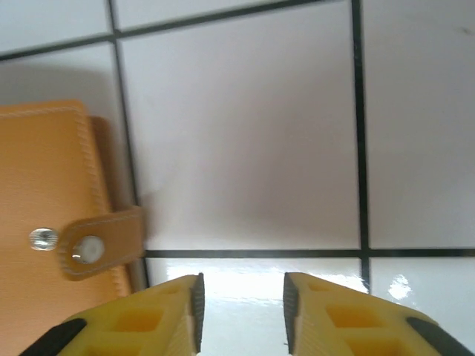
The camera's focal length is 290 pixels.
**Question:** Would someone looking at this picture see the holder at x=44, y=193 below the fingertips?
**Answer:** no

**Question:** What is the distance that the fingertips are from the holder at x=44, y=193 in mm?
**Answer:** 113

